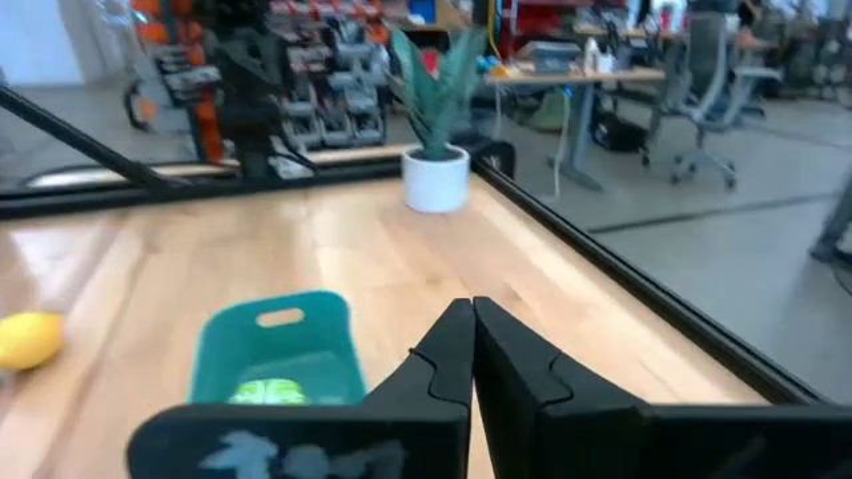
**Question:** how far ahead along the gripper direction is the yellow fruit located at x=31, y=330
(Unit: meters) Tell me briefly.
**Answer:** The axial distance from the jaws to the yellow fruit located at x=31, y=330 is 0.173 m.

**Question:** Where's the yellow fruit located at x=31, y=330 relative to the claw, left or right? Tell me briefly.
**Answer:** In this image, the yellow fruit located at x=31, y=330 sits on the gripper's left.

